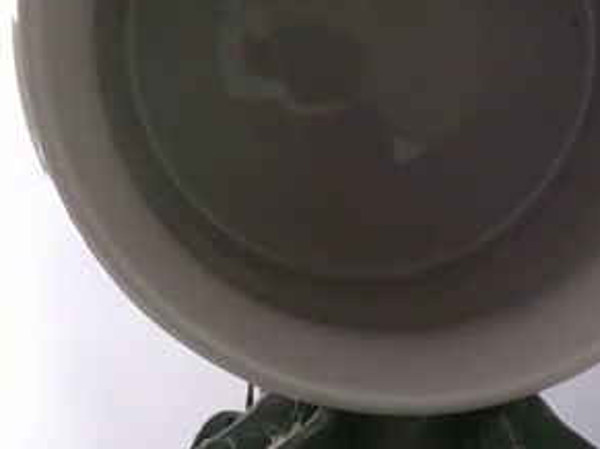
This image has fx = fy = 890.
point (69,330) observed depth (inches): 36
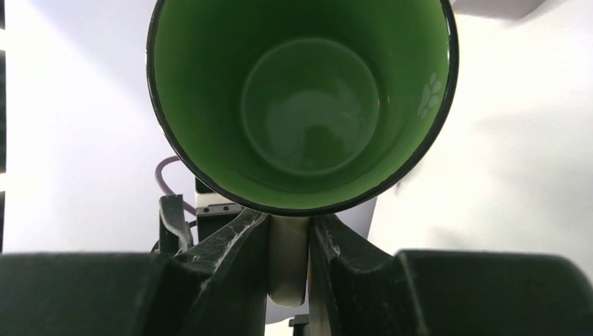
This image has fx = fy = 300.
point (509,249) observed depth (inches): 11
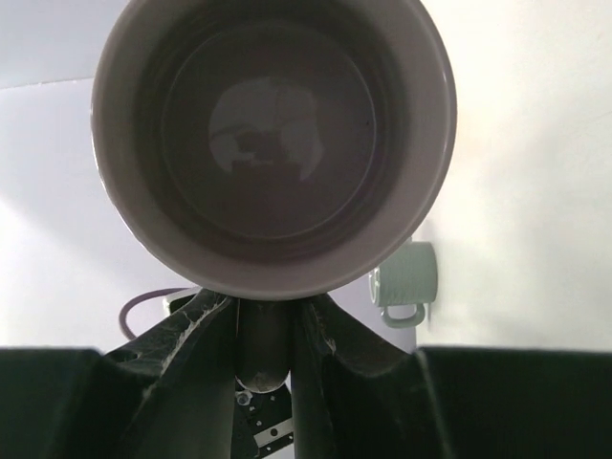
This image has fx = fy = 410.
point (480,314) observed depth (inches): 17
